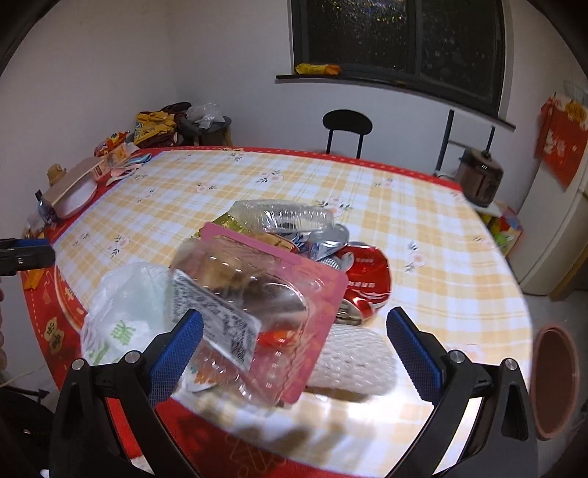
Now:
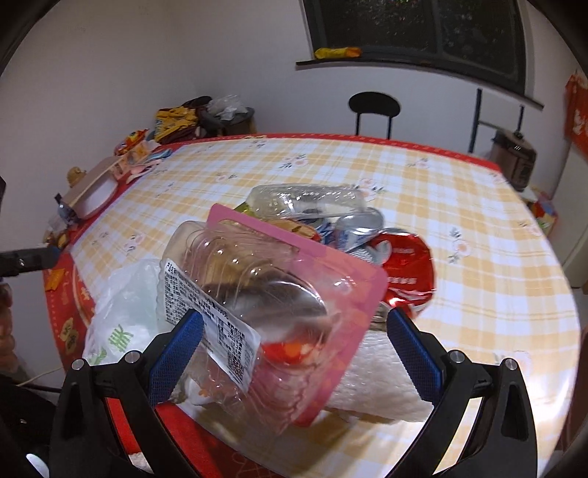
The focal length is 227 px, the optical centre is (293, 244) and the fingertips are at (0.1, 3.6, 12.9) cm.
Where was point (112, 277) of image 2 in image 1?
[106, 277]
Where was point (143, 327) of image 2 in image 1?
[145, 322]
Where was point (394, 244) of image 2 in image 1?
[357, 255]
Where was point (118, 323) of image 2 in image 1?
[120, 319]
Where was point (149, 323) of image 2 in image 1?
[149, 318]
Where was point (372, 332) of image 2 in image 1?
[339, 325]
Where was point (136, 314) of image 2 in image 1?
[137, 311]
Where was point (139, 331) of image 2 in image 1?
[141, 326]
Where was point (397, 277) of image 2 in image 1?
[359, 281]
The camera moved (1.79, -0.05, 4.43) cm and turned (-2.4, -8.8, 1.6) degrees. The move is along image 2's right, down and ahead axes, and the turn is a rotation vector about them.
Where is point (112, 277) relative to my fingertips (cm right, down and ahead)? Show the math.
Match in image 1: (106, 277)
Lens distortion: noticeable, but triangulation still works here
Without the rotation = (106, 277) rotated by (2.4, 8.8, -1.6) degrees = (160, 269)
Shift in x = 160 − 112 = 48 px
Pixels from centre = 160 − 293 = -133 px
Depth = (focal length × move right − pixels from centre × move ahead) / shift = (227 × 1.79 − (-133) × 4.43) / 48 = (406.33 − (-589.19)) / 48 = 995.52 / 48 = 20.7 cm
Right of the camera ≈ -21.9 cm
Down from the camera ≈ 3.9 cm
From the fingertips = (right, down, depth) − fingertips = (-21.9, 3.9, 20.7) − (0.1, 3.6, 12.9) = (-22.0, 0.3, 7.8) cm
Between the fingers? no
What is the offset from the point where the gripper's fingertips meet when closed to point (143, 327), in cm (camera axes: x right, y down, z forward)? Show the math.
Match in image 1: (145, 322)
Lens distortion: noticeable, but triangulation still works here
Without the rotation = (145, 322) rotated by (2.4, 8.8, -1.6) degrees = (194, 309)
Shift in x = 194 − 143 = 51 px
Pixels from centre = 194 − 293 = -99 px
Depth = (focal length × move right − pixels from centre × move ahead) / shift = (227 × 1.79 − (-99) × 4.43) / 51 = (406.33 − (-438.57)) / 51 = 844.9 / 51 = 16.6 cm
Right of the camera ≈ -13.8 cm
Down from the camera ≈ 7.7 cm
From the fingertips = (right, down, depth) − fingertips = (-13.8, 7.7, 16.6) − (0.1, 3.6, 12.9) = (-13.9, 4.1, 3.7) cm
Between the fingers? no
